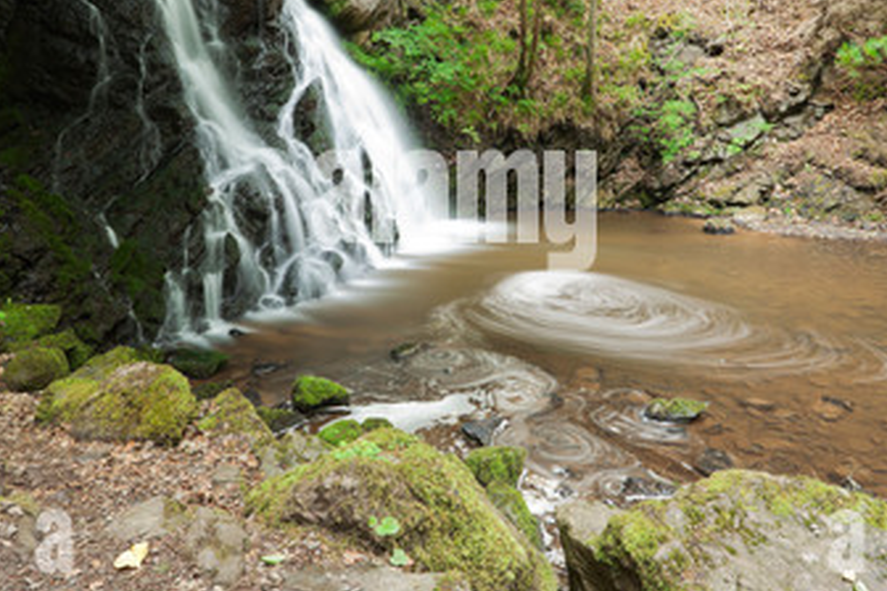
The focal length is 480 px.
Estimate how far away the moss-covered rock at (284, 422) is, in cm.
359.4
